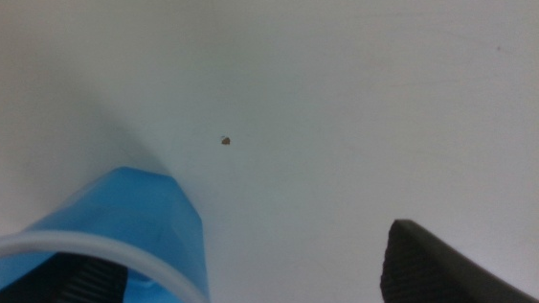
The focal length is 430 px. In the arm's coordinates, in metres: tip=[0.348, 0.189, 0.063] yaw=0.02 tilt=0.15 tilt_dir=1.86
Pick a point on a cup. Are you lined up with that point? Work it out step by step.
Cup: at (132, 221)
Going straight down, the gripper lands at: (255, 192)
Offset right in the image ≈ -0.041 m
Offset up in the image ≈ -0.003 m
Image right, in the arm's axes = (cos(yaw), sin(yaw)) = (cos(0.02), sin(0.02)) = (1.000, 0.020)
Image up, in the arm's axes = (-sin(yaw), cos(yaw)) = (-0.020, 1.000)
Move = offset right × image right + offset up × image up = -0.041 × (1.000, 0.020) + (-0.003) × (-0.020, 1.000) = (-0.041, -0.004) m
Goal = tip + move = (0.348, 0.189) + (-0.041, -0.004) = (0.307, 0.185) m
Distance to move = √((-0.041)² + (-0.004)²) = 0.041 m
Lined up (within 0.02 m)? 0.041 ≥ 0.02, so no
